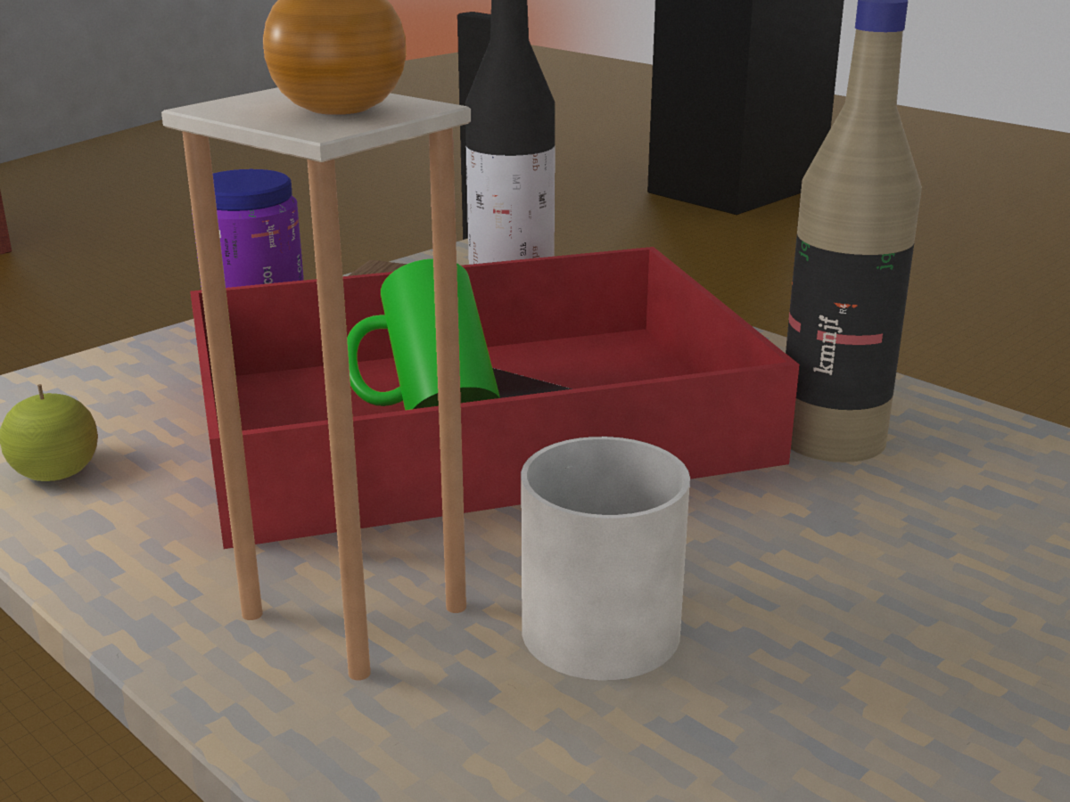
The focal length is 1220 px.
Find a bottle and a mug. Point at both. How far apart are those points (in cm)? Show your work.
Bottle: pixel (855, 255), depth ≈ 78.0 cm
Mug: pixel (419, 340), depth ≈ 83.8 cm
Offset in the image plane ≈ 28.9 cm
Depth offset = 83.8 − 78.0 = 5.8 cm
Total distance = √(offset in the image plane² + depth offset²) = √(28.9² + 5.8²) = 29.5 cm
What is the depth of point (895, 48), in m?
0.750
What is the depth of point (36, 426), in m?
0.787
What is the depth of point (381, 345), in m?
0.993
